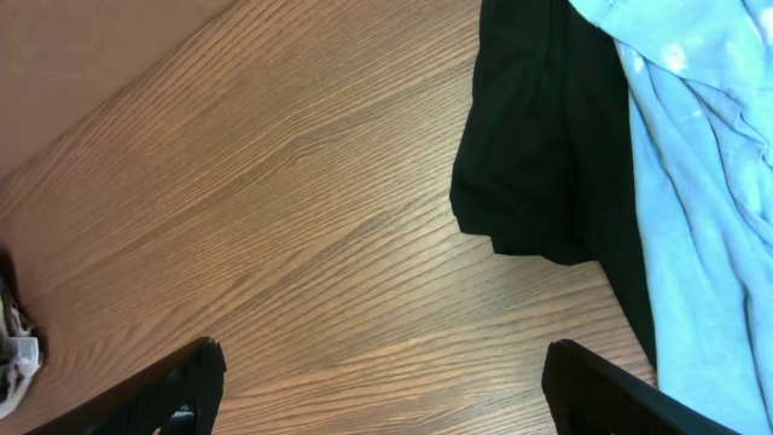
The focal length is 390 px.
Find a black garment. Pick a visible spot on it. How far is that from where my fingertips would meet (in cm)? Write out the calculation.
Where the fingertips would meet: pixel (382, 359), depth ≈ 9.5 cm
Black garment: pixel (544, 167), depth ≈ 30.0 cm
Forward = object depth - fingertip depth = 30.0 - 9.5 = 20.5 cm
Right of the fingertips ≈ 12.4 cm
Down from the fingertips ≈ -7.2 cm
Distance = √(forward² + right² + down²) = √(20.5² + 12.4² + (-7.2)²) = 25.0 cm
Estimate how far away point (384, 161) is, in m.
0.359
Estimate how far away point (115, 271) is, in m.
0.481
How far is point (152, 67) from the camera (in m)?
0.432
